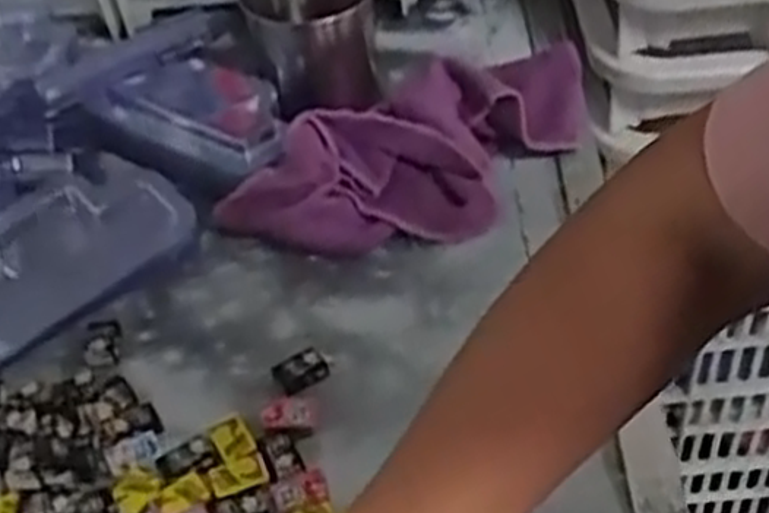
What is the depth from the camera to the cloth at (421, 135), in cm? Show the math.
Edge pixels: (235, 189), (575, 147)
Physical size parallel to the image plane ≈ 20.5 cm
Apparent size = sqrt((575 - 235)^2 + (189 - 147)^2) = 343 px
Focal length ≈ 1070 px
Distance from the camera = focal length * physical size / apparent size = 1070 * 20.5 / 343 = 64.0 cm
